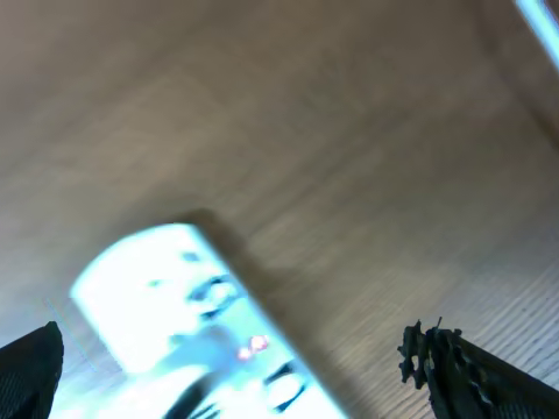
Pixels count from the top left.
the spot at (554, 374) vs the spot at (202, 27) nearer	the spot at (554, 374)
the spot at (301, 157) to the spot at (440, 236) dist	9 cm
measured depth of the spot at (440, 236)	21 cm
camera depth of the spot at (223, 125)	22 cm
